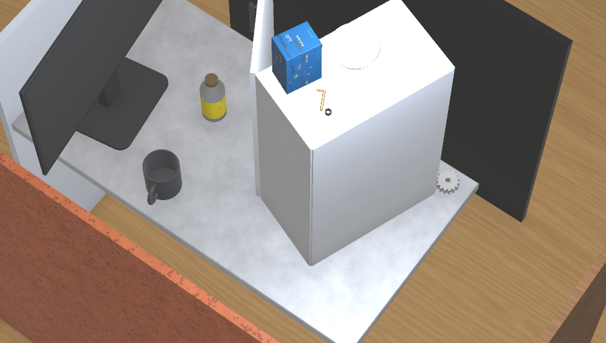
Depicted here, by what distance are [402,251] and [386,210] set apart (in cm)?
10.1

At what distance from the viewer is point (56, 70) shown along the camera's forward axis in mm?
3474

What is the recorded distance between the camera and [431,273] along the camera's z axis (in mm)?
4499

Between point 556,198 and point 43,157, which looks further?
point 556,198

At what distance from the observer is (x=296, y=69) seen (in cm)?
322.8

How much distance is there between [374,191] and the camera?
358.3cm

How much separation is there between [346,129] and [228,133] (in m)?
0.665

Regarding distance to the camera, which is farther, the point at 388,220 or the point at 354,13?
the point at 354,13

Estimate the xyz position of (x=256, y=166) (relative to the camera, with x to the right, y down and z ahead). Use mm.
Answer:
(-100, -12, 3667)

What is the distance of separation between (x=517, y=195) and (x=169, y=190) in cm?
111.2

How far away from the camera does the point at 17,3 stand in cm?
488.9

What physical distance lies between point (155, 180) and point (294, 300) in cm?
40.3

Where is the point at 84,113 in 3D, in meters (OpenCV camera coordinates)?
(-0.481, -0.128, 3.733)

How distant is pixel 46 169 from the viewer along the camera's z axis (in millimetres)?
3664

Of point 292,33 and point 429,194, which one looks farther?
point 429,194

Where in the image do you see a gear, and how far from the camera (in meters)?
[447, 178], 3.802 meters

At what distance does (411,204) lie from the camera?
3.770m

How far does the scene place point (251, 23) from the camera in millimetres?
3708

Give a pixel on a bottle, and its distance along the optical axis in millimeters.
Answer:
[213,98], 3793 millimeters
